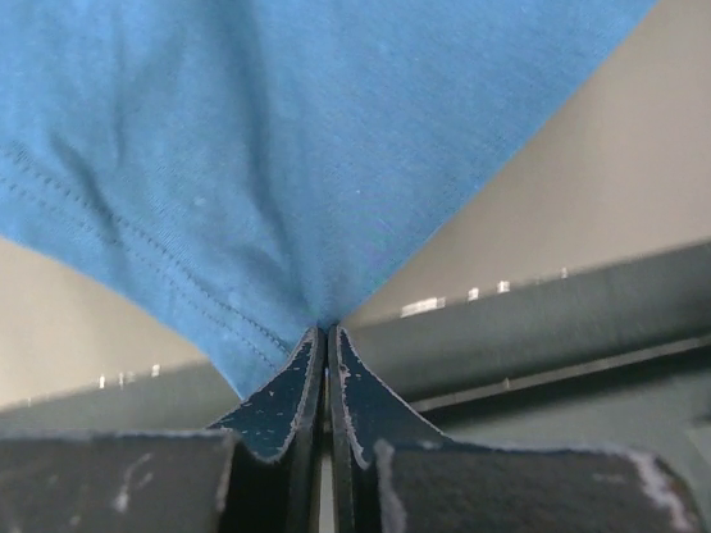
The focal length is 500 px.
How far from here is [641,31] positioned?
0.447 feet

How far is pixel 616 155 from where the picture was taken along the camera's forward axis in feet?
0.470

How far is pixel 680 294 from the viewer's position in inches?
6.53

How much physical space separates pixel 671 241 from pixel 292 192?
0.367 feet

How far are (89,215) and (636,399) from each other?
0.582 ft

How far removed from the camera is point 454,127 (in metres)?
0.139

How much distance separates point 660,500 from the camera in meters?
0.032

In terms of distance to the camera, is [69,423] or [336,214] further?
[69,423]

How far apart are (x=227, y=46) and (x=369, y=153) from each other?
4.8 cm

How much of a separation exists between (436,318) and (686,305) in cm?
8.2

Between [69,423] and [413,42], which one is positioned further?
[69,423]

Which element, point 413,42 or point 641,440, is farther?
point 641,440

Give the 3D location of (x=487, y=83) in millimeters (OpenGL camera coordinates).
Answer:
(36, 49, -136)

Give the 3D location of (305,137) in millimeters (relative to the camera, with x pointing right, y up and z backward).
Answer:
(-14, 36, -139)

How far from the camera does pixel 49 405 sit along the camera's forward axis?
0.169m

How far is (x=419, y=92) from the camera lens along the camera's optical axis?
0.450ft

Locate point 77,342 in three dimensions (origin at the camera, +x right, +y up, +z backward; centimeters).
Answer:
(-9.2, -2.5, -16.2)

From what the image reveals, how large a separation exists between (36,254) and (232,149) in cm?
7.4

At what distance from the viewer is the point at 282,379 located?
0.328ft

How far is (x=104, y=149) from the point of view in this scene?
5.60 inches

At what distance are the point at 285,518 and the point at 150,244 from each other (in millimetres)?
115
